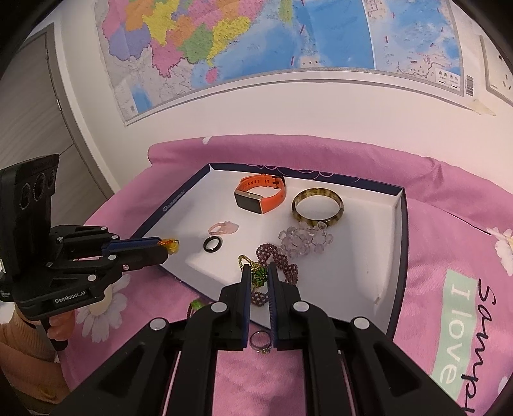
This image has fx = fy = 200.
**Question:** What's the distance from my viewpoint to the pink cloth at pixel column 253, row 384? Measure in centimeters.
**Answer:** Approximately 11.3 centimeters.

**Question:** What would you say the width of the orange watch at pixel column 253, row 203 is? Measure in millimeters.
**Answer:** My estimate is 65 millimeters.

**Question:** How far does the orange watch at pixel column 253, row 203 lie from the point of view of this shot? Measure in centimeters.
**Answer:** Roughly 23.6 centimeters.

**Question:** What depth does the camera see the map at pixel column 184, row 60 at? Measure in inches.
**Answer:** Roughly 11.0 inches from the viewpoint.

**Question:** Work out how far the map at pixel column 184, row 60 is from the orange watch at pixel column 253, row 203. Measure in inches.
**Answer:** approx 13.4 inches

